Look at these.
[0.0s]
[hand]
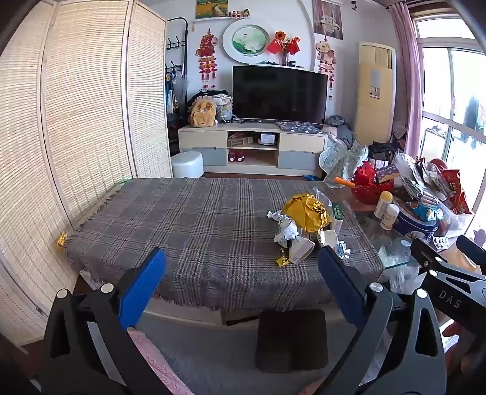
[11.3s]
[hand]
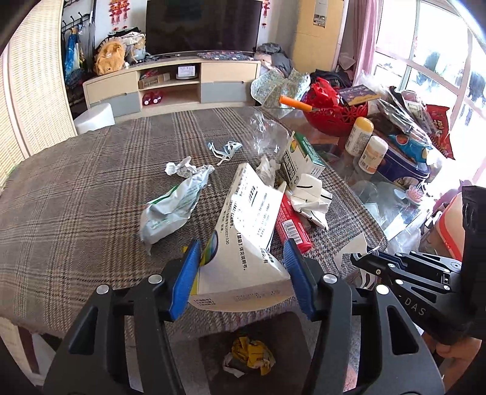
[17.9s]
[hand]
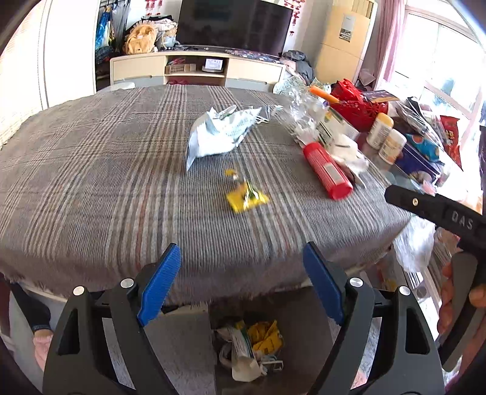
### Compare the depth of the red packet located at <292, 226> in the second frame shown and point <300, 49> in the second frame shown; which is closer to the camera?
the red packet located at <292, 226> in the second frame shown

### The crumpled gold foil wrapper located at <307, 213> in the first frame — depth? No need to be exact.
421 mm

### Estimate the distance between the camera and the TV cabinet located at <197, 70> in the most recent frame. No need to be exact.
1310 mm

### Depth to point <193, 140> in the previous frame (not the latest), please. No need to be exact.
379 mm

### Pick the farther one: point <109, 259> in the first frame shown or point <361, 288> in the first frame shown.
point <109, 259> in the first frame shown

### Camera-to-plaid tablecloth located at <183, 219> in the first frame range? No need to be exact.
566 mm

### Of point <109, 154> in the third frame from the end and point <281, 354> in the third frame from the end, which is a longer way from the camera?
point <109, 154> in the third frame from the end

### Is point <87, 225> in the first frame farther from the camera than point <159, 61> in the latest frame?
no

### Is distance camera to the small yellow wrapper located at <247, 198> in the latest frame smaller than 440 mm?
yes

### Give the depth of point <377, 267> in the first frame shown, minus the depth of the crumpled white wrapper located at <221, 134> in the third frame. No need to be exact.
180 mm

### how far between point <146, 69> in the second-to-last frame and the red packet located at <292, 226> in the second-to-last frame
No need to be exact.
1599 mm

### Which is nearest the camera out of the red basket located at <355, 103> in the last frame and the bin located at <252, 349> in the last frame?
the bin

